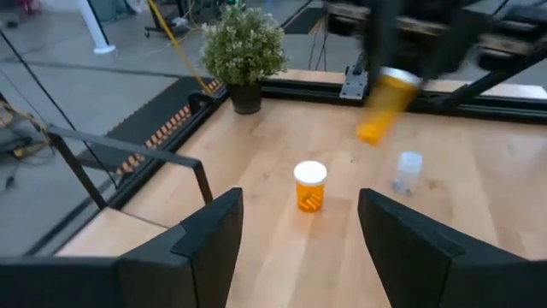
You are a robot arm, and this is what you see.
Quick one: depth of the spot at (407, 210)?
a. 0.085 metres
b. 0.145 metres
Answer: a
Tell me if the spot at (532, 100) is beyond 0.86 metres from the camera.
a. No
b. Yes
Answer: a
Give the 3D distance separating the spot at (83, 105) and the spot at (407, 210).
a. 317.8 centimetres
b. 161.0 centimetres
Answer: a
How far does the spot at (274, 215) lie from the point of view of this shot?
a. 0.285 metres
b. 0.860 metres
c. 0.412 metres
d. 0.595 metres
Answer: c
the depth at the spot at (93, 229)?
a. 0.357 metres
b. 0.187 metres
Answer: a
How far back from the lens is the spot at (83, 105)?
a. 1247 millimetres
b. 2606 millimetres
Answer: b
